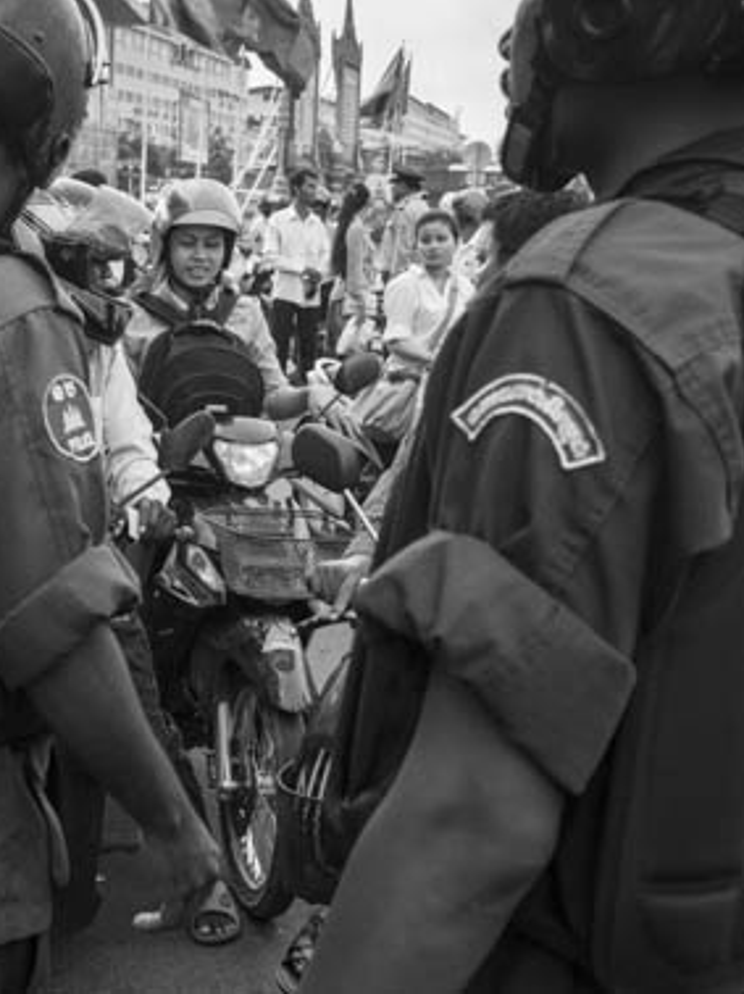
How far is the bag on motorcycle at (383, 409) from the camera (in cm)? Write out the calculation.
Edge pixels: (353, 408), (417, 408)
True size: about 22.6 cm
Apparent size = 417 - 353 = 64 px
Focal length: about 1410 px
Depth = focal length * true size / apparent size = 1410 * 22.6 / 64 = 497.9 cm
